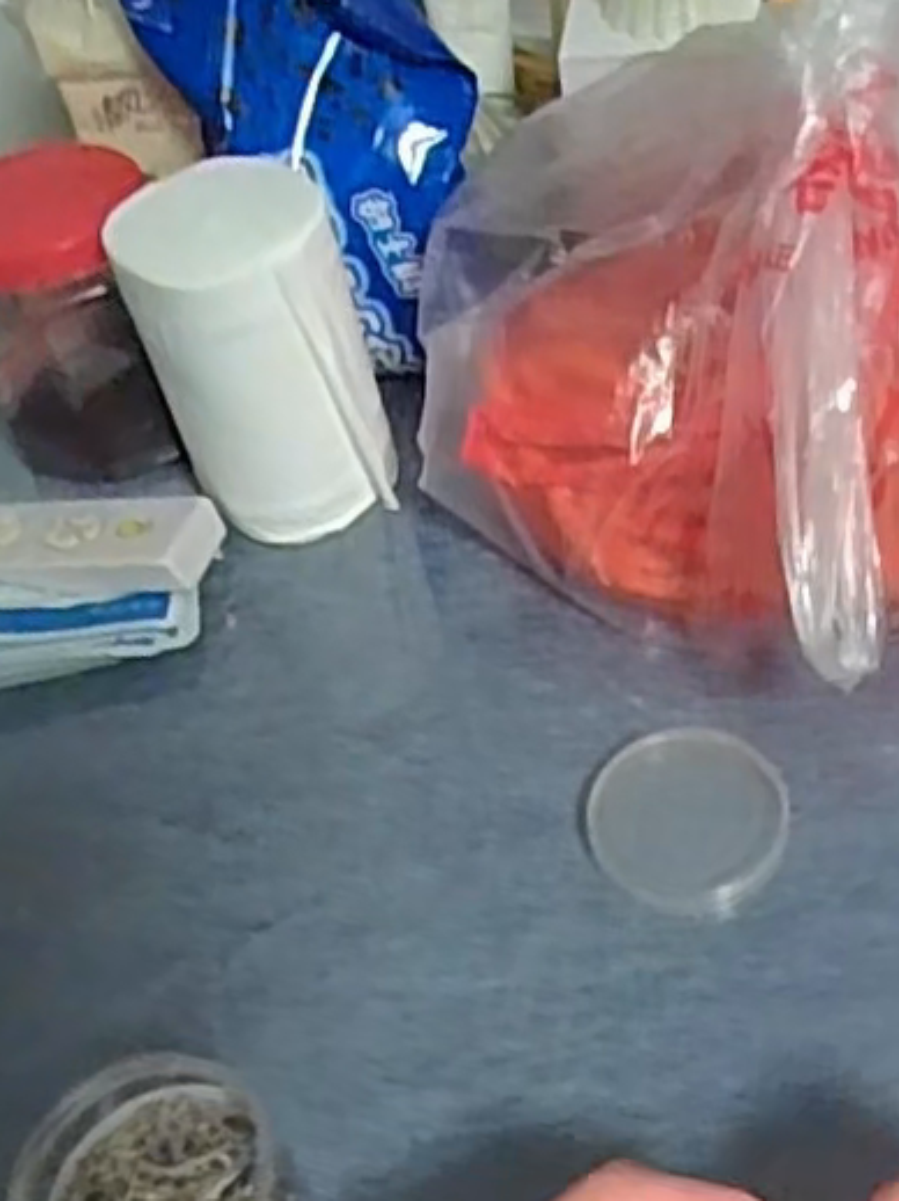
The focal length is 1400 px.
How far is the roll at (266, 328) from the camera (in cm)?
56.8
